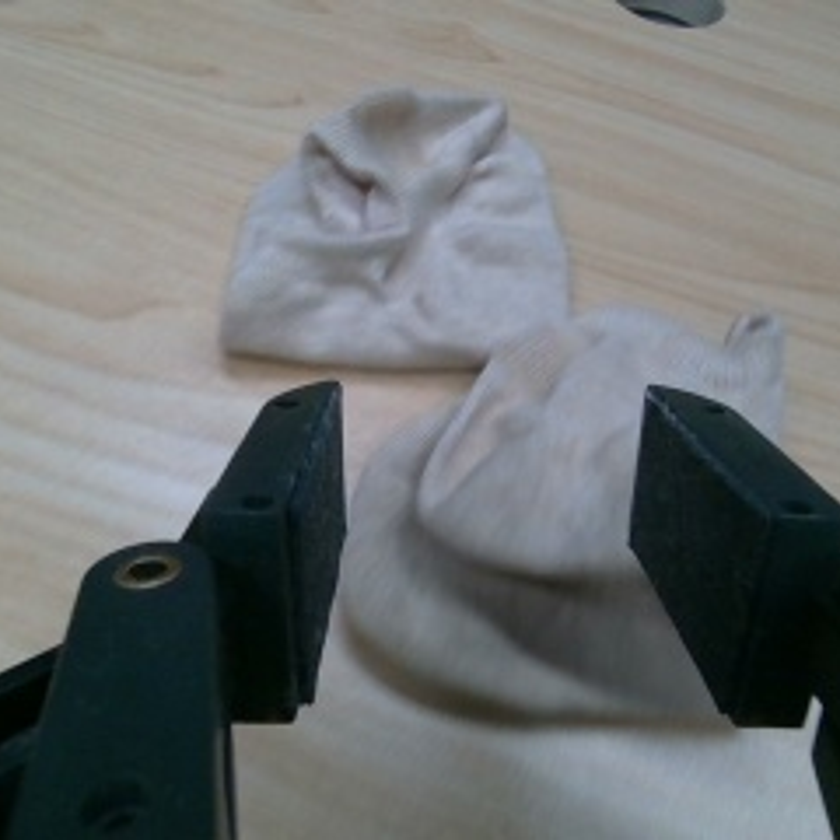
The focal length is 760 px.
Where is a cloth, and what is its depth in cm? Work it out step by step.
Pixel: (400, 264)
Endpoints: (243, 227), (554, 227)
Size in pixels = 554 - 243 = 311 px
Physical size ≈ 8.3 cm
Distance = focal length * physical size / size in pixels = 760 * 8.3 / 311 = 20.3 cm
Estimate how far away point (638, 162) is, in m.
0.25
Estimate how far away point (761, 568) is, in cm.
7.3
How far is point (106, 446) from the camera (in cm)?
16.5
